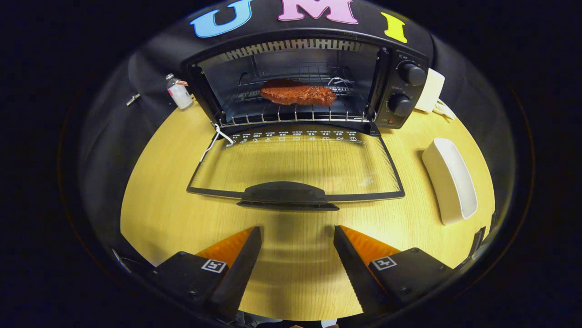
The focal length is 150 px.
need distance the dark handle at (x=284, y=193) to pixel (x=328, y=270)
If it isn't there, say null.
12.4 centimeters
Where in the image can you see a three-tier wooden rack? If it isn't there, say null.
null
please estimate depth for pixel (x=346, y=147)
22.5 centimeters
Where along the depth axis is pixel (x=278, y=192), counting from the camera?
17.3 centimeters
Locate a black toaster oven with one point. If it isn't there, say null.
(x=400, y=91)
